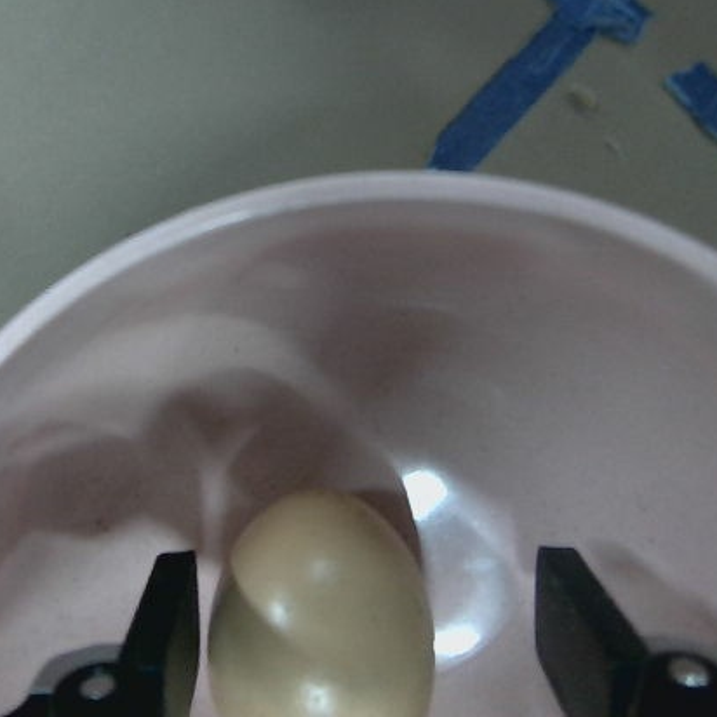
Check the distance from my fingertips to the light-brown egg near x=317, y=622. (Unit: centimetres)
2.6
